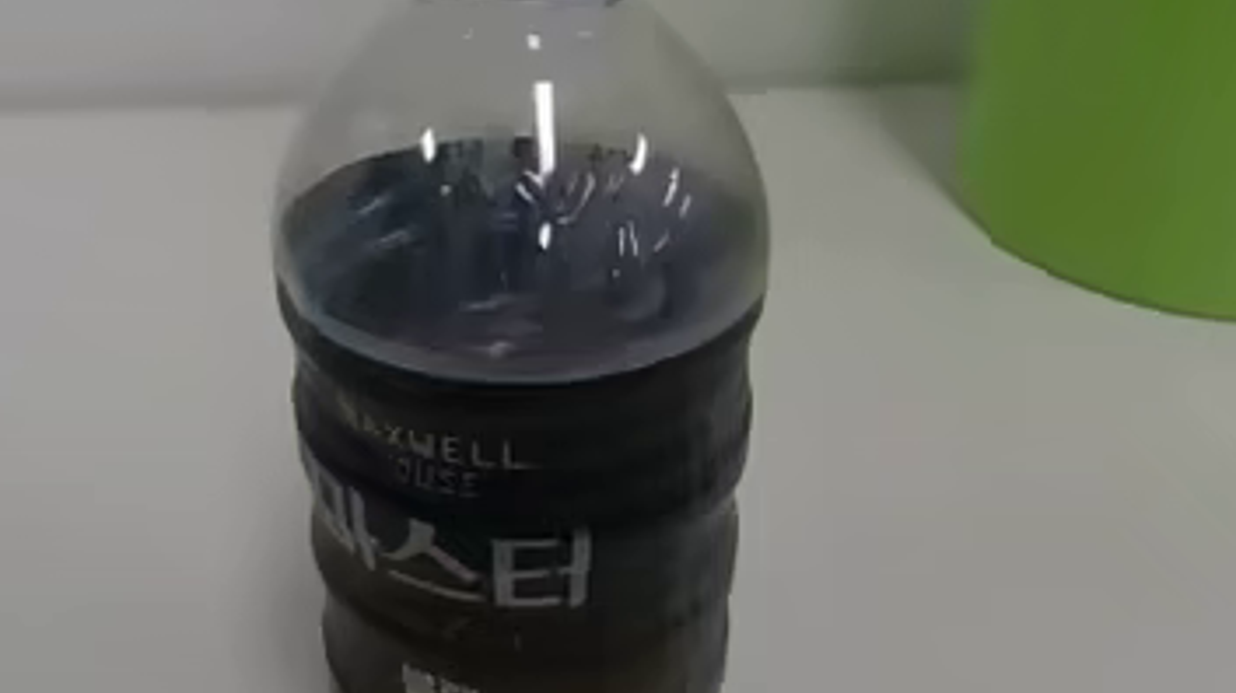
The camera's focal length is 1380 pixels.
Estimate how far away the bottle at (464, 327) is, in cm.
18.4
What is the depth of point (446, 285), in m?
0.167
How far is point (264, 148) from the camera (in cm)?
49.1
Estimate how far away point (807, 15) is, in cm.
52.4
